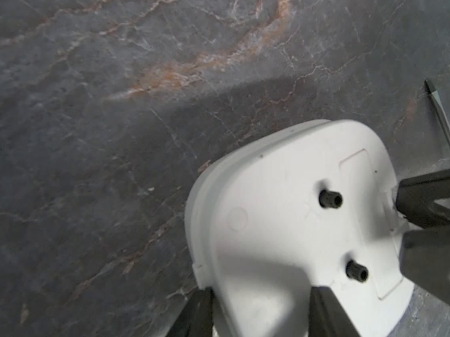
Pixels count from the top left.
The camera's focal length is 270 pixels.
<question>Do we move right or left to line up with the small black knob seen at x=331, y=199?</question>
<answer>right</answer>
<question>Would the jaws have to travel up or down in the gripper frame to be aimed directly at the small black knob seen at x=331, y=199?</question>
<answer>up</answer>
